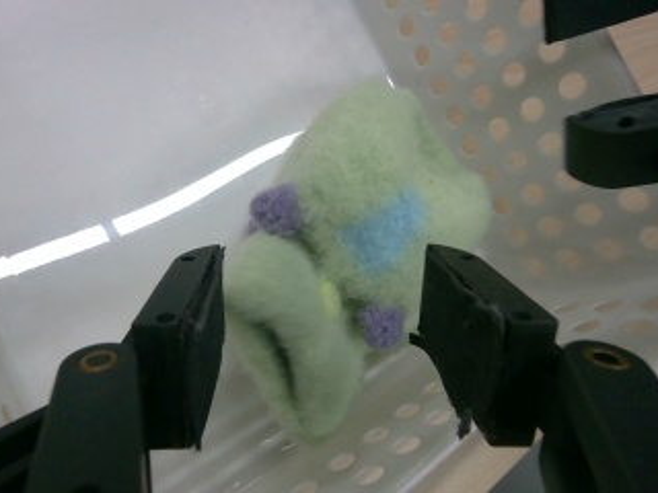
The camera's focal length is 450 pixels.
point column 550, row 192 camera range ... 18.8 cm
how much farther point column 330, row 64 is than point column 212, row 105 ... 3.1 cm
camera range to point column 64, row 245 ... 13.8 cm
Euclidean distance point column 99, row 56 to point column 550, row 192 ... 18.2 cm
